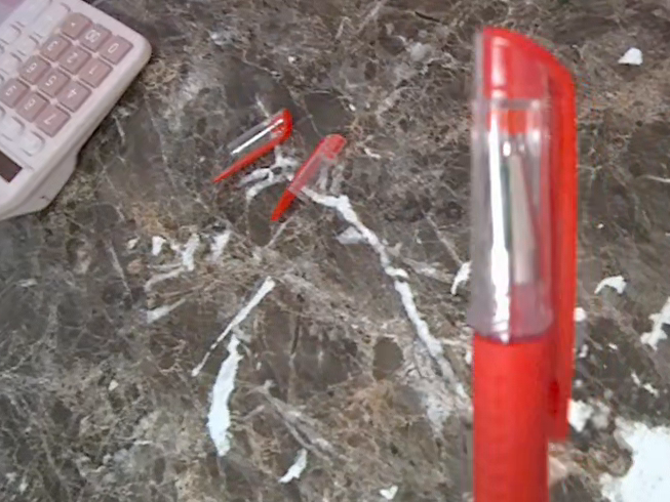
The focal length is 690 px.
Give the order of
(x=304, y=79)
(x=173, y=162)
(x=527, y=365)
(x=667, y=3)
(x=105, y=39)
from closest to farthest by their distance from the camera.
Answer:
(x=527, y=365) → (x=667, y=3) → (x=304, y=79) → (x=173, y=162) → (x=105, y=39)

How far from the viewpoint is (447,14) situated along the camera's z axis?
35.1cm

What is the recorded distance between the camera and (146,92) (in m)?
0.441

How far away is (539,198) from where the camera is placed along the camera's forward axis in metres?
0.083

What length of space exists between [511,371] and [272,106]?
32.3 centimetres

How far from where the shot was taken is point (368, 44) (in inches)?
14.60

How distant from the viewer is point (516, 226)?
0.274ft

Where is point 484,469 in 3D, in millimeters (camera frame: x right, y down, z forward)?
(20, 26, 89)

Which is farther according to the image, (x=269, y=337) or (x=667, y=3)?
(x=269, y=337)

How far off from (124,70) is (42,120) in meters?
0.051

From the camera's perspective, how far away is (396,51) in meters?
0.360

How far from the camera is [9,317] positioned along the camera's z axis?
439 mm

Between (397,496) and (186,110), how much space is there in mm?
237

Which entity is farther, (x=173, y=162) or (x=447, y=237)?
(x=173, y=162)

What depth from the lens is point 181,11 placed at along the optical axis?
0.448 m

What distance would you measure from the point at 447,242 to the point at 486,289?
0.767 ft

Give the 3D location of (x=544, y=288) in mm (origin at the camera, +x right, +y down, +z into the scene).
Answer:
(27, 4, 84)

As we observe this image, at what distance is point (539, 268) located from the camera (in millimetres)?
84

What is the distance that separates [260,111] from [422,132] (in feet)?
0.330

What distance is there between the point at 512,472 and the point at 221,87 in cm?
35.7

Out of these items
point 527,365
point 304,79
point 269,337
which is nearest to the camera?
point 527,365

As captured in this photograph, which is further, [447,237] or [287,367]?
[287,367]

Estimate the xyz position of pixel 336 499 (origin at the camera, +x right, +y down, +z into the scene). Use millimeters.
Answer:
(5, 97, 312)
